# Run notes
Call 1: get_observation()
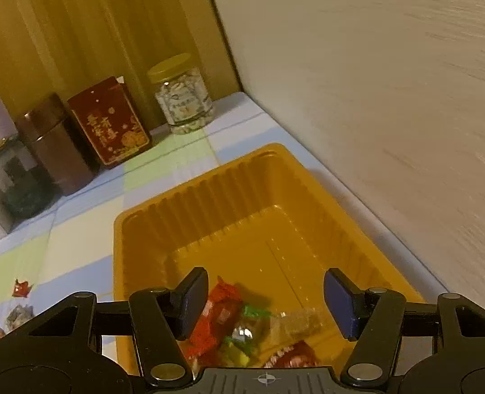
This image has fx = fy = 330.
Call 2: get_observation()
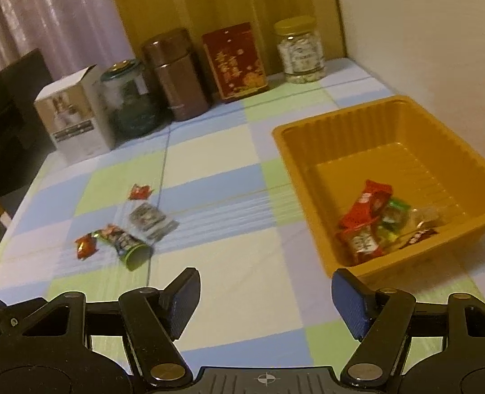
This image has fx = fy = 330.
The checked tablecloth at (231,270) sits 38 cm from the camera.
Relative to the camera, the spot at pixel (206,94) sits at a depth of 73 cm.
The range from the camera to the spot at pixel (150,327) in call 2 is 7 cm.
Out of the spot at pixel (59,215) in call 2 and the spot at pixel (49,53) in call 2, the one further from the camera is the spot at pixel (49,53) in call 2.
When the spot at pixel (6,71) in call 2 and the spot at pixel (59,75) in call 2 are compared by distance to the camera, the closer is the spot at pixel (6,71) in call 2.
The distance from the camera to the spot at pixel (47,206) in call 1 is 64 cm.
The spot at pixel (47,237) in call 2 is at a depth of 53 cm.
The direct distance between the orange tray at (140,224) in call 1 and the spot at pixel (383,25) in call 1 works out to 32 cm.
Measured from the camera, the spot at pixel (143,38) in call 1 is 62 cm away.
